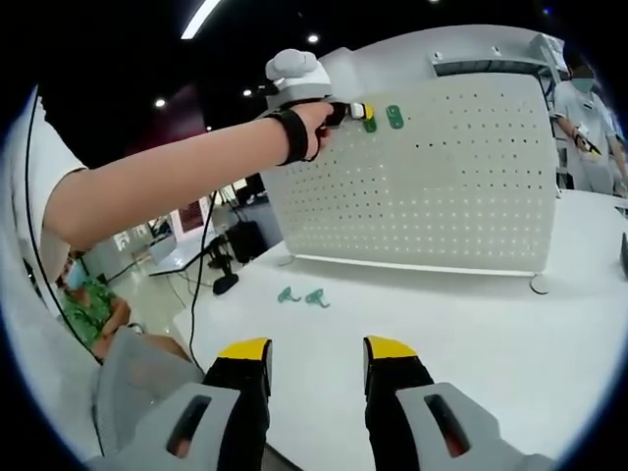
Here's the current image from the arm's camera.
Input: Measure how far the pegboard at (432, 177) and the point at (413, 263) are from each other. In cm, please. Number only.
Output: 19.3
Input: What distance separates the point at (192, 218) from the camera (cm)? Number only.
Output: 83.7
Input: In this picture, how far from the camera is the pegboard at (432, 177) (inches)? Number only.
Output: 12.3
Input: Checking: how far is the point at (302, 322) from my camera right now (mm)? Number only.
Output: 380
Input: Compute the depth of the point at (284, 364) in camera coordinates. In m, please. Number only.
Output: 0.294
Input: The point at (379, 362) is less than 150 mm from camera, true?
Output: yes
